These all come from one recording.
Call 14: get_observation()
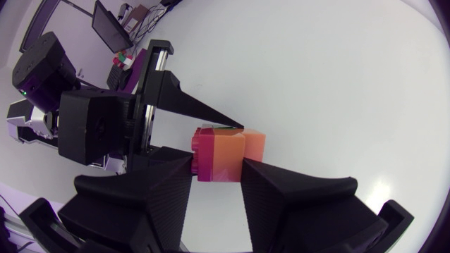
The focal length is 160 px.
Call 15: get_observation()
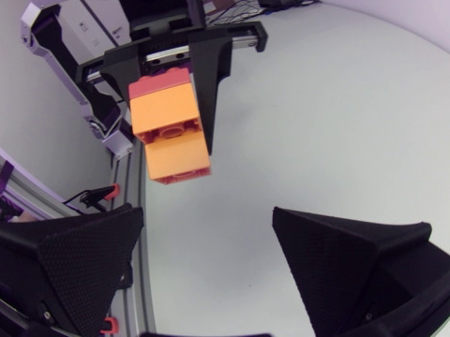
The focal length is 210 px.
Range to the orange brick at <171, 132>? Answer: ~10.1 cm
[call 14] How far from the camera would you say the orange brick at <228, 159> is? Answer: ~10.0 cm
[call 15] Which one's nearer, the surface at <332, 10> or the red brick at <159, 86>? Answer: the red brick at <159, 86>
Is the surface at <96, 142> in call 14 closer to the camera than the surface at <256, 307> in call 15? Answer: yes
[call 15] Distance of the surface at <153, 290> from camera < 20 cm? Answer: no
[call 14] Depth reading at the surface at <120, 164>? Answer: ~42.3 cm
